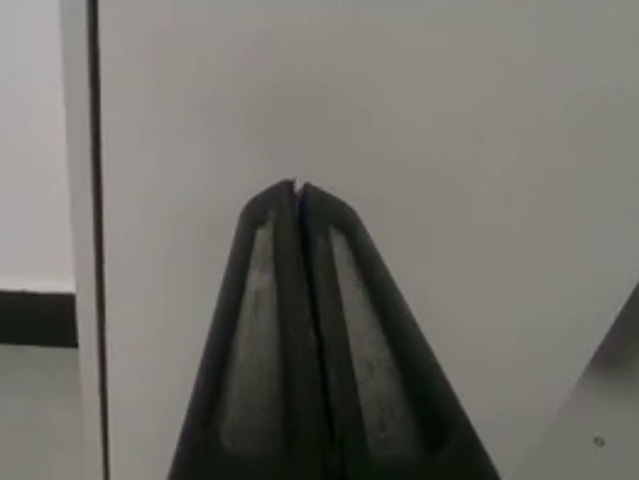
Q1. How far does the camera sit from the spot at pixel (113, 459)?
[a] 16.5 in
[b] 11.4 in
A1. a

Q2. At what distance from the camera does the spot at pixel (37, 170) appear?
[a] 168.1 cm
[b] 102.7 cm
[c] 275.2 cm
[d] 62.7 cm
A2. d

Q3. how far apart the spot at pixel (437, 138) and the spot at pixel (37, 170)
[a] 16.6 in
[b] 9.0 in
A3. a

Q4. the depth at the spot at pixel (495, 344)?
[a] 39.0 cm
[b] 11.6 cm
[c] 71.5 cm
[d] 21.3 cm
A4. a

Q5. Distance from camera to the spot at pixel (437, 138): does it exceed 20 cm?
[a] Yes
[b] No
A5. a

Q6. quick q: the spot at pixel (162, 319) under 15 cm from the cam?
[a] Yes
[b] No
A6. b

